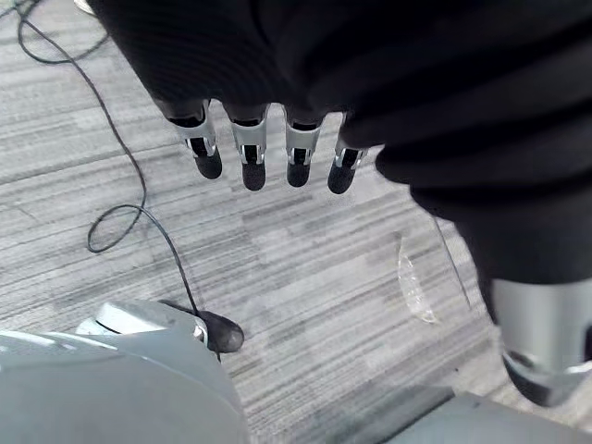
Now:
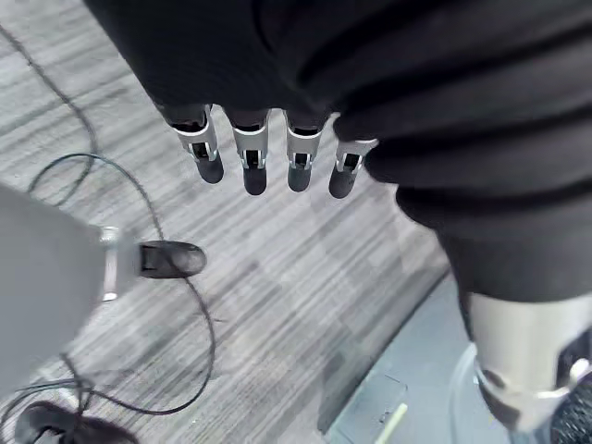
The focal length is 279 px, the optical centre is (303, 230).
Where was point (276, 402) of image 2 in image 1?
out of view
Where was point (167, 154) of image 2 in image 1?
[198, 211]
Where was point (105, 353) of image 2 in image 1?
hidden
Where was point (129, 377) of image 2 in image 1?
hidden
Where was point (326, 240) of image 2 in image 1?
[322, 323]
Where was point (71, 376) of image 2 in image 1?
hidden
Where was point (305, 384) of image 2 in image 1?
out of view
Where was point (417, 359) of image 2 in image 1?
out of view
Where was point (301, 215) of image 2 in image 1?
[302, 290]
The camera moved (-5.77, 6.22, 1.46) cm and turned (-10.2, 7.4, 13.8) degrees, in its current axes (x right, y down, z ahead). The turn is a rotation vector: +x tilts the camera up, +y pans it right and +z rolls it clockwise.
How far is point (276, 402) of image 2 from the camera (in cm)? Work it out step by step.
Match in image 1: out of view, so can't triangulate
Depth by eye ≈ 55.5 cm
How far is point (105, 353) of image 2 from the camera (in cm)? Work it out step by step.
Match in image 1: hidden, so can't triangulate
Depth by eye ≈ 46.5 cm
